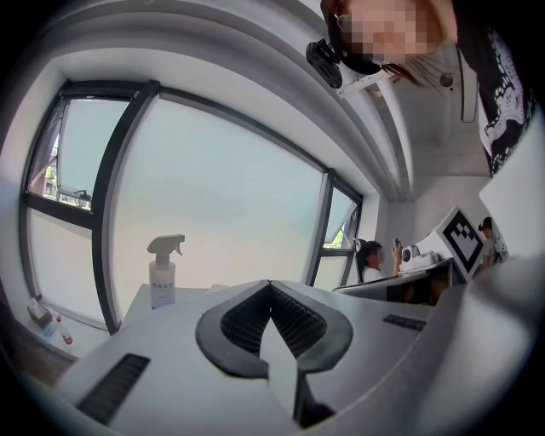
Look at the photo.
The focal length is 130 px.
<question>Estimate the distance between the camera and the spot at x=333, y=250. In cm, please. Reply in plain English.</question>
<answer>It's about 131.8 centimetres away.</answer>
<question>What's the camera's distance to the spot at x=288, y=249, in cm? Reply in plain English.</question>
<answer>That's 110.0 centimetres.</answer>
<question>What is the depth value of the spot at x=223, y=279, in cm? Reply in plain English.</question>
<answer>The camera is 82.3 centimetres from the spot at x=223, y=279.</answer>
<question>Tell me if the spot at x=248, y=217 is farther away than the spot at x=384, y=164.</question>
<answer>no</answer>
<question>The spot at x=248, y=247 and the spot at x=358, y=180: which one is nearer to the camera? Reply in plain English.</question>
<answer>the spot at x=248, y=247</answer>
